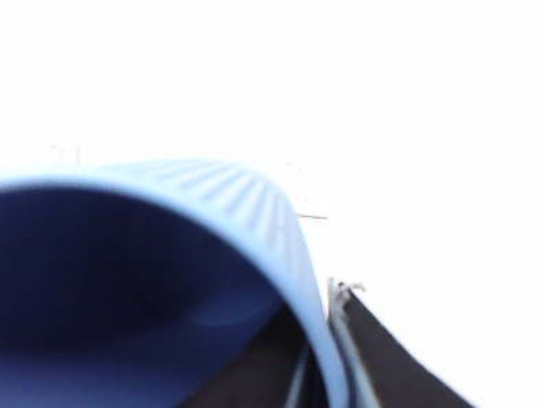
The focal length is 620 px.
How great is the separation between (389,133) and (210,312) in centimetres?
64.8

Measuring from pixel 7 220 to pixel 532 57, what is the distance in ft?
2.437

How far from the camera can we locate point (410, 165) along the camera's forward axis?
819 millimetres

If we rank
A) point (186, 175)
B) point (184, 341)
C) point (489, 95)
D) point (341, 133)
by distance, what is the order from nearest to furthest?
point (186, 175) < point (184, 341) < point (489, 95) < point (341, 133)

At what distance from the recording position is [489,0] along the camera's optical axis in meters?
0.761

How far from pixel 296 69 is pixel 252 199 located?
2.405 ft

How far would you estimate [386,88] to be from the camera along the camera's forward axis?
81.7cm

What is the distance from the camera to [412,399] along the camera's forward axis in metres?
0.085

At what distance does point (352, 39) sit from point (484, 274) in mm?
360

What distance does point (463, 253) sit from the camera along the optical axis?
809mm

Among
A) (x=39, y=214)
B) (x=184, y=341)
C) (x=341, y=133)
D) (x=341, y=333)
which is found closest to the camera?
(x=341, y=333)

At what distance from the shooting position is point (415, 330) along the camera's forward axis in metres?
0.857

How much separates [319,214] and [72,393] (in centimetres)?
72.4

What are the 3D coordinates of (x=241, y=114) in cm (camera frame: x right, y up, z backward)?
(-4.4, 12.7, -87.8)

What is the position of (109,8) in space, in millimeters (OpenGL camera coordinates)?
(-231, 280, -904)

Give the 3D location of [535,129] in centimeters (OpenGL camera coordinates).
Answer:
(33.4, 9.4, -75.9)

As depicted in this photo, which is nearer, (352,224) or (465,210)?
(465,210)

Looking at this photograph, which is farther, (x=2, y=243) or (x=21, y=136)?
(x=21, y=136)

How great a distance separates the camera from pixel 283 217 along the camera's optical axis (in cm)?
16.0

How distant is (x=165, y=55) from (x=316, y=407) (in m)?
0.826

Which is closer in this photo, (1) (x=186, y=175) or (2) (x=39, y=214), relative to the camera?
(1) (x=186, y=175)

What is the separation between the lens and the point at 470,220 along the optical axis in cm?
80.1

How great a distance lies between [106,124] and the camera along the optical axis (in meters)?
0.930
